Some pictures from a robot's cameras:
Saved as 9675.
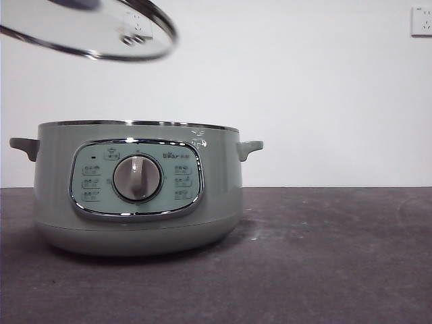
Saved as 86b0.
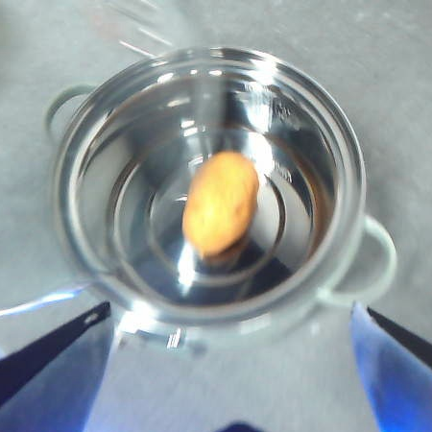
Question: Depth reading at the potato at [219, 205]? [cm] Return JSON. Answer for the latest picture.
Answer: {"value_cm": 34.4}

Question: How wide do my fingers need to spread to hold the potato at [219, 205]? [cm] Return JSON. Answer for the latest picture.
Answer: {"value_cm": 5.7}

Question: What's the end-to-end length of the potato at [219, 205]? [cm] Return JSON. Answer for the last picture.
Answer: {"value_cm": 9.3}

